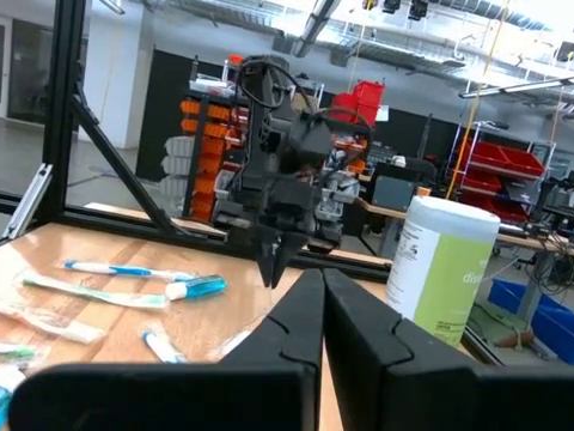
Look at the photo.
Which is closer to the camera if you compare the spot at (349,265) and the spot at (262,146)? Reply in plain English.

It's the spot at (262,146).

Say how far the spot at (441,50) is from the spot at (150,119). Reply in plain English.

I get 3.46 m.

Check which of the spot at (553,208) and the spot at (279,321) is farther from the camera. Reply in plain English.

That would be the spot at (553,208).

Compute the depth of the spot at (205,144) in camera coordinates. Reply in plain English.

Somewhere near 2.79 m.

